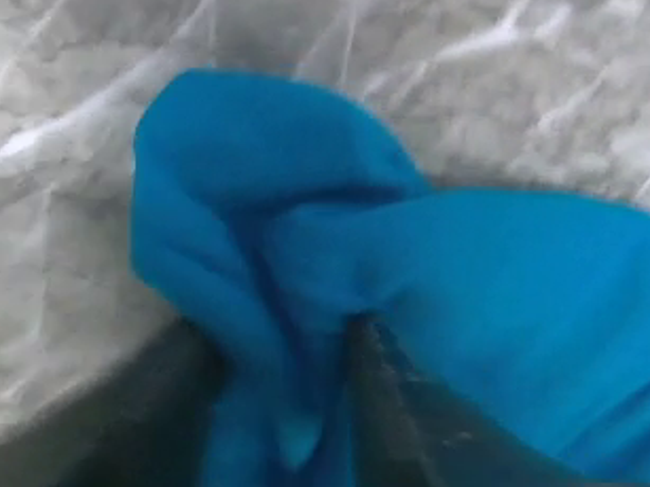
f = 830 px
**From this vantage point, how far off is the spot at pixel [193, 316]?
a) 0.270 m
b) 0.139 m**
b) 0.139 m

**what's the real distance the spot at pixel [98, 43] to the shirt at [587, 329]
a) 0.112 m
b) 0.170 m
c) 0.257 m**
a) 0.112 m

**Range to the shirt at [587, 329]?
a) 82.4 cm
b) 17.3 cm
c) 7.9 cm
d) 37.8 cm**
b) 17.3 cm

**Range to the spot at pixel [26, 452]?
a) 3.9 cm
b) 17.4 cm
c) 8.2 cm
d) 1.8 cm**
c) 8.2 cm

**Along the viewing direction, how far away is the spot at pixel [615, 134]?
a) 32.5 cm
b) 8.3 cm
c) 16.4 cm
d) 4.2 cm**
c) 16.4 cm

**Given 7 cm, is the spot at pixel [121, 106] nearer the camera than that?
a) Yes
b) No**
b) No

